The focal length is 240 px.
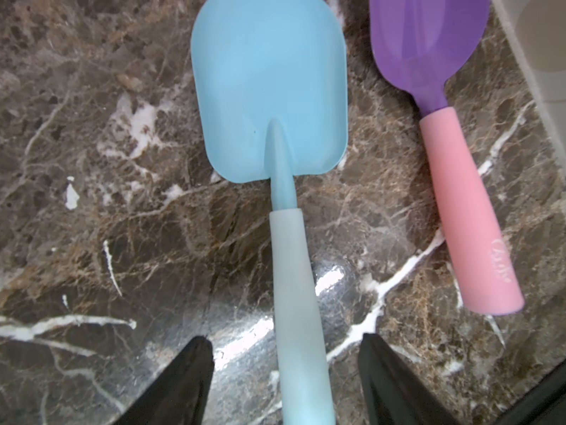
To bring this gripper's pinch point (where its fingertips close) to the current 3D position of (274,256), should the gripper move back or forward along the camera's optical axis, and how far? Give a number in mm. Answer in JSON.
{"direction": "forward", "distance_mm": 25}

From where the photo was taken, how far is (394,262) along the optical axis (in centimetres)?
14.2

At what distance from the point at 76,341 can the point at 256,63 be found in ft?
0.517

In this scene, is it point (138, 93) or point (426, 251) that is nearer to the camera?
point (138, 93)

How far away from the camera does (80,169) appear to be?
0.119 m

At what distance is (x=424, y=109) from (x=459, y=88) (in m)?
0.034

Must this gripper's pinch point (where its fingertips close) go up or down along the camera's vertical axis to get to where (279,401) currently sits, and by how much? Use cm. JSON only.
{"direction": "down", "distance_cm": 5.3}

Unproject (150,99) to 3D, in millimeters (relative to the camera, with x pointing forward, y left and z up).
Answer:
(121, 67, 53)

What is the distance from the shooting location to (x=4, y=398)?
0.399 ft

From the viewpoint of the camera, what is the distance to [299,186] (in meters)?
0.133

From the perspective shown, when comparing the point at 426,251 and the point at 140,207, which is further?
the point at 426,251

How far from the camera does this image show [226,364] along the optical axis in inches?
5.28

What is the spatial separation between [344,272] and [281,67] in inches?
4.19

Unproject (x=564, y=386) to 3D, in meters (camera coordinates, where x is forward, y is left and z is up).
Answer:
(0.162, -0.195, -0.112)

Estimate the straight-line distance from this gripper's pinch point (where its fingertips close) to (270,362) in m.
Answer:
0.052

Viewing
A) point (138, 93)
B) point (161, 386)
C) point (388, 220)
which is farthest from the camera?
point (388, 220)

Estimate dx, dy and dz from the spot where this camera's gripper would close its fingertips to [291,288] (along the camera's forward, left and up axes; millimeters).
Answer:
(20, -2, 16)

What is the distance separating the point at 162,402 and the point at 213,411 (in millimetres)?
94

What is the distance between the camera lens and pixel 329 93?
0.378 ft

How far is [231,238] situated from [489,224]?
133mm

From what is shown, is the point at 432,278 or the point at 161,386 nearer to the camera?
the point at 161,386

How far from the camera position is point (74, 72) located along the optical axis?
0.116 metres

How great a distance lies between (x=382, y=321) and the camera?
0.144 metres

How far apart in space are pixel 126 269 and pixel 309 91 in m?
0.125

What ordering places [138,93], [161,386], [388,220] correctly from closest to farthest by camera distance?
1. [161,386]
2. [138,93]
3. [388,220]

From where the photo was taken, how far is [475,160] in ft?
0.474

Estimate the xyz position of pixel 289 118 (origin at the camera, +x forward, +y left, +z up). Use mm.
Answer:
(116, -3, 43)
